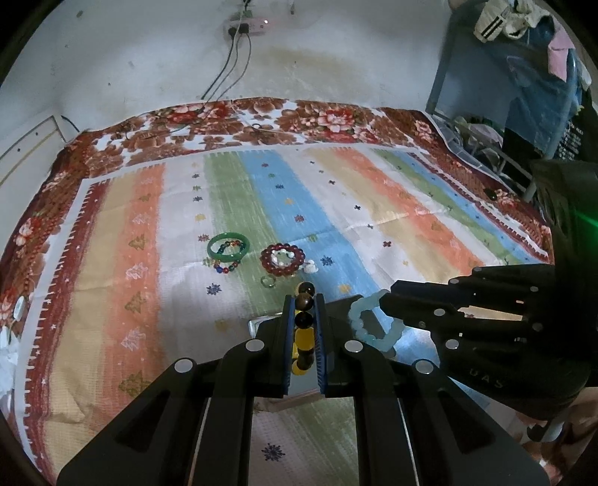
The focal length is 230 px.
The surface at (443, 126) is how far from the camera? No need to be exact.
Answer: 107 cm
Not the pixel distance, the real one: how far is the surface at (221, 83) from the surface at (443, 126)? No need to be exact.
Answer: 126 cm
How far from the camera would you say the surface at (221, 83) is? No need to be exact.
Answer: 78 cm
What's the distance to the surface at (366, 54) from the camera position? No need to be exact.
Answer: 84 cm
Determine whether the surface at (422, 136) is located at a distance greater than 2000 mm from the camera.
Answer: no
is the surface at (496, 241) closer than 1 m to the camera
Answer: yes
